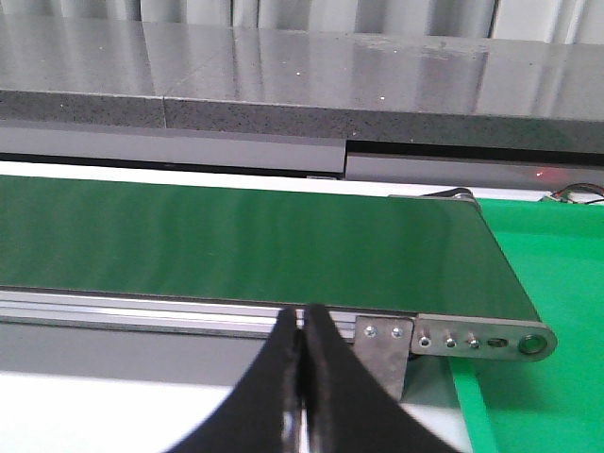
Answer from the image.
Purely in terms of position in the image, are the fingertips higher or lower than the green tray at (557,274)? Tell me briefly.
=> In the image, the fingertips appear lower than the green tray at (557,274).
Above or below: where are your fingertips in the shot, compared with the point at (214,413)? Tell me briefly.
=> The fingertips appear above the point at (214,413) in the shot.
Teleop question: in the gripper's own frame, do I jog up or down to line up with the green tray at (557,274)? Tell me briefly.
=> Go down.
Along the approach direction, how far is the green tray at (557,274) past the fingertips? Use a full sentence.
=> The forward distance from the fingertips along the tool axis to the green tray at (557,274) is 28.7 centimetres.
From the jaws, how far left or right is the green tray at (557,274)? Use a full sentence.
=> Taken left-right from the claw, the green tray at (557,274) is located 23.1 centimetres to the right.
